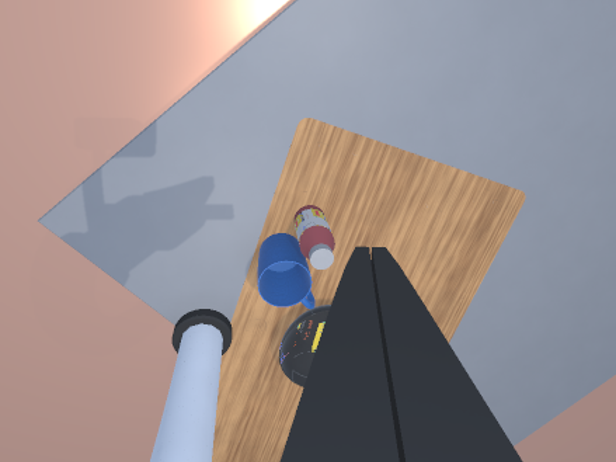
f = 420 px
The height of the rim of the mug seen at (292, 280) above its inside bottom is 9 cm.
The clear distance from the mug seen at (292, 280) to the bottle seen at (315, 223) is 1 cm.
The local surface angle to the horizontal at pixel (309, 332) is 1°.
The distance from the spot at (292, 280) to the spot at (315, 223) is 11 cm.
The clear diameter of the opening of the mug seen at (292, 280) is 7 cm.
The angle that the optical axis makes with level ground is 64°.
